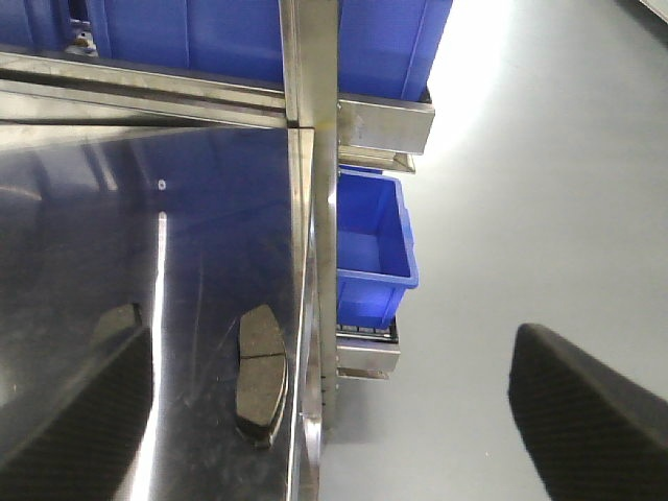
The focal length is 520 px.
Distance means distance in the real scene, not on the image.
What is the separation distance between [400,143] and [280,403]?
457mm

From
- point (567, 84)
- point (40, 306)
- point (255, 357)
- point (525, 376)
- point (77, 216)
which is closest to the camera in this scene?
point (525, 376)

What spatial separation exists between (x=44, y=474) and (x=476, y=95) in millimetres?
2583

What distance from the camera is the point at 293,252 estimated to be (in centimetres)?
47.5

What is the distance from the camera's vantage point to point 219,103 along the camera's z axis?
26.61 inches

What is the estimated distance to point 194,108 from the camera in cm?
66.4

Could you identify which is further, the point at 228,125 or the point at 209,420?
the point at 228,125

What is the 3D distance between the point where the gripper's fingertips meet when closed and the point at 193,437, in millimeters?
247

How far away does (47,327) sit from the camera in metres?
0.41

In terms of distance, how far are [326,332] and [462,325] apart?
645 mm

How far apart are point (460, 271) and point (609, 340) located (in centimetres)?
44.3

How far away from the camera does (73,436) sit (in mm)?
84

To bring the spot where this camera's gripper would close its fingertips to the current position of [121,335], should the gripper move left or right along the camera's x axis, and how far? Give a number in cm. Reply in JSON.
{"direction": "left", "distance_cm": 4.4}

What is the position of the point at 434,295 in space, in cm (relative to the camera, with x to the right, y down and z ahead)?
(30.2, 18.1, 154.8)

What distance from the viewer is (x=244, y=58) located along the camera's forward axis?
681mm

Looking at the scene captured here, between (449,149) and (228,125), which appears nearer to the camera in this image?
(228,125)

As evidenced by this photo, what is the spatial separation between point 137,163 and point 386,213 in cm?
81.2

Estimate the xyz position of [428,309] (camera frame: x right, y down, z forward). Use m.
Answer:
(0.277, 0.217, 1.511)

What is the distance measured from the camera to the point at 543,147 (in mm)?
2142

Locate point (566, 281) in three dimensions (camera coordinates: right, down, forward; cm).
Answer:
(71.6, 14.1, 160.2)

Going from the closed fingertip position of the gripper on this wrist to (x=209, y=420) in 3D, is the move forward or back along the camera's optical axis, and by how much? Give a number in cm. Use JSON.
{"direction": "forward", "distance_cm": 21.9}

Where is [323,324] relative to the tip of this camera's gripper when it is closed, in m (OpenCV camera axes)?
(-0.019, 0.128, 0.800)

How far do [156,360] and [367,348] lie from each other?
0.82 metres

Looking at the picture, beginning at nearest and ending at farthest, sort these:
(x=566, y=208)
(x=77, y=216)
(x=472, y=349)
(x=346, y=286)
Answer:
(x=77, y=216) < (x=346, y=286) < (x=472, y=349) < (x=566, y=208)

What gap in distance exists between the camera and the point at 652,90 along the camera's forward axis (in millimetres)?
2523

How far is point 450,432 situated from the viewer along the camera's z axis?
124.0 cm

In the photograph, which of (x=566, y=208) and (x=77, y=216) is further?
(x=566, y=208)
